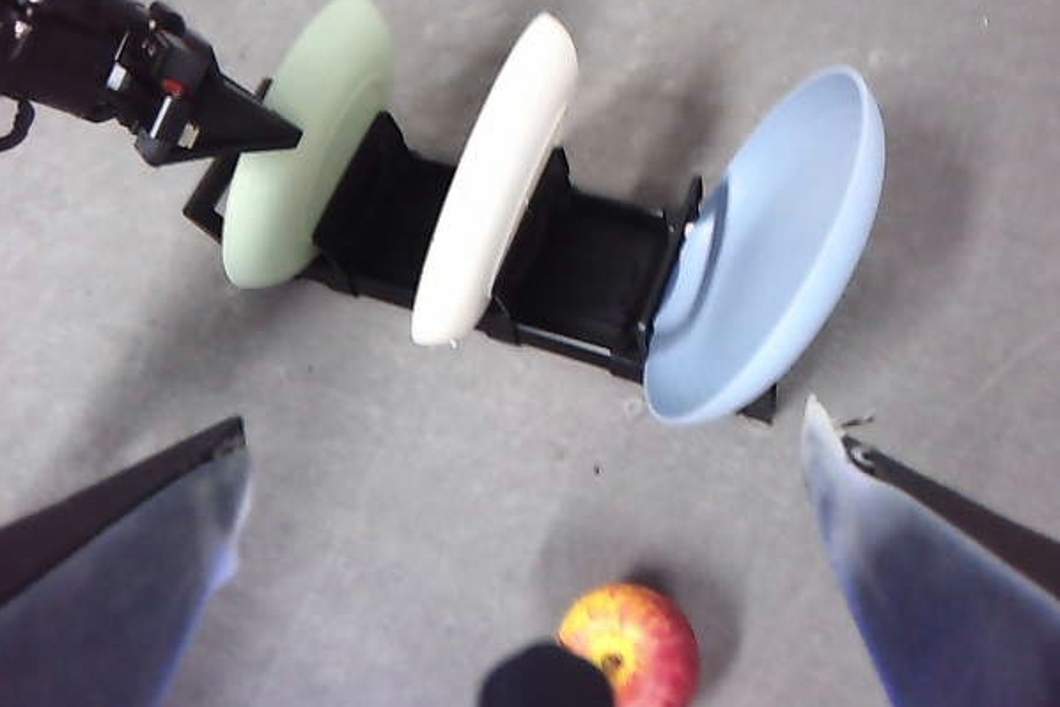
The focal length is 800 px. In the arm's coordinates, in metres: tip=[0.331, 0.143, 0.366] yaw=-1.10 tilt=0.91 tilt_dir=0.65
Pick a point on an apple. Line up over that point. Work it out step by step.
Apple: at (631, 644)
Going straight down, the gripper lands at: (658, 635)
Error right in the image ~ -0.012 m
Error up in the image ~ -0.004 m
Image right, in the arm's axes = (cos(yaw), sin(yaw)) = (cos(-1.10), sin(-1.10)) = (0.454, -0.891)
Image up, in the arm's axes = (-sin(yaw), cos(yaw)) = (0.891, 0.454)
Move = error right * image right + error up * image up = -0.012 * (0.454, -0.891) + (-0.004) * (0.891, 0.454) = (-0.009, 0.009) m
Target = tip + move = (0.331, 0.143) + (-0.009, 0.009) = (0.322, 0.152) m
Distance to move = sqrt((-0.009)**2 + 0.009**2) = 0.013 m
Lined up before moving (within 0.02 m)? 0.013 < 0.02, so yes
